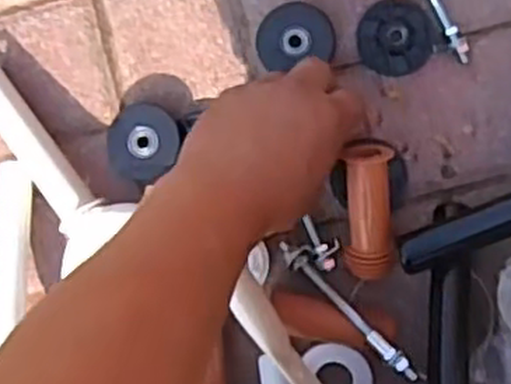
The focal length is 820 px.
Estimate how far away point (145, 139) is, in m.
0.550
